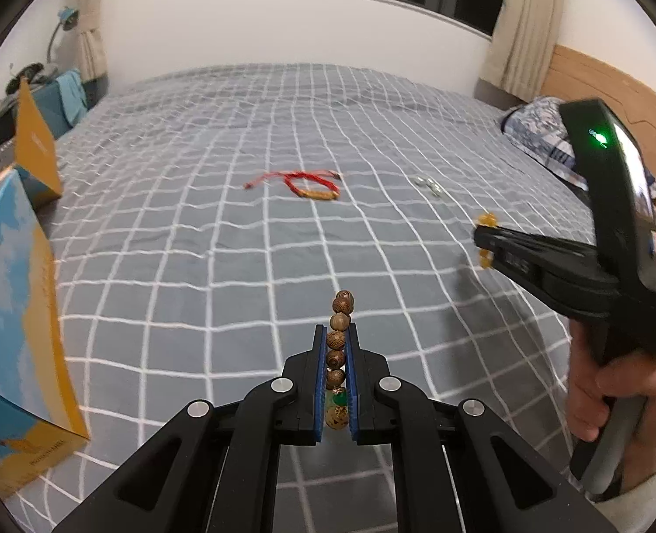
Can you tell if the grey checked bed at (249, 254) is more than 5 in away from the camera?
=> Yes.
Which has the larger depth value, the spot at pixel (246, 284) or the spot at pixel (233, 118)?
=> The spot at pixel (233, 118).
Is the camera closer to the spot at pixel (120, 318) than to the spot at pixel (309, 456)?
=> No.
